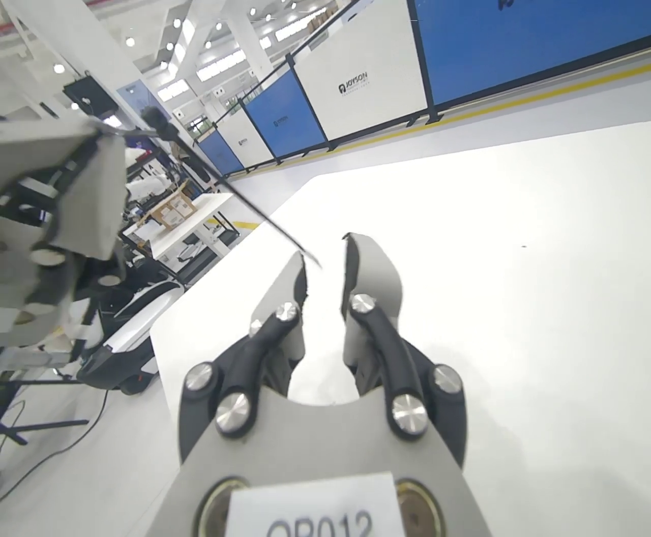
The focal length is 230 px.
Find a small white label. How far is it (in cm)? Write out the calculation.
Pixel: (360, 506)
Opposite edges: (230, 504), (397, 504)
Apparent size = 397 − 230 = 167 px
True size ≈ 3.2 cm
Distance = focal length × true size / apparent size = 230 × 3.2 / 167 = 4.4 cm
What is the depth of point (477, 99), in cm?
173.6
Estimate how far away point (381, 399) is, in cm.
6.0
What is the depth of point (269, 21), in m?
4.306
